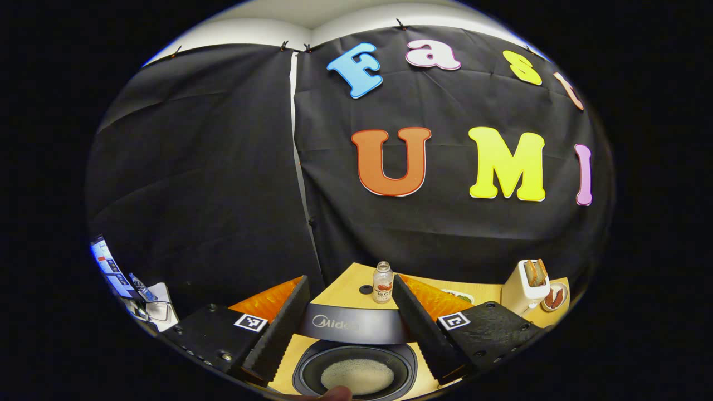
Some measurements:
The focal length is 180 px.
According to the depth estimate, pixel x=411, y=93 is 52.5 cm from the camera.
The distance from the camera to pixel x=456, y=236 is 54.4 cm.
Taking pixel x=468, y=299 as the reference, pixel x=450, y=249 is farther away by 17.3 cm.
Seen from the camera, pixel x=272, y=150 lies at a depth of 68.7 cm.
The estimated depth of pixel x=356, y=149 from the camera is 66.6 cm.
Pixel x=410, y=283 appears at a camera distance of 12.2 cm.
